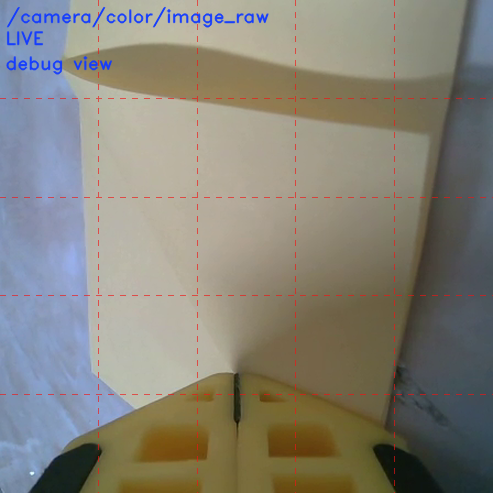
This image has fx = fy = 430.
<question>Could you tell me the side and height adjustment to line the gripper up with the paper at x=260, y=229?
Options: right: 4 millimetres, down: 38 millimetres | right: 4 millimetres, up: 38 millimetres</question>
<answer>right: 4 millimetres, up: 38 millimetres</answer>
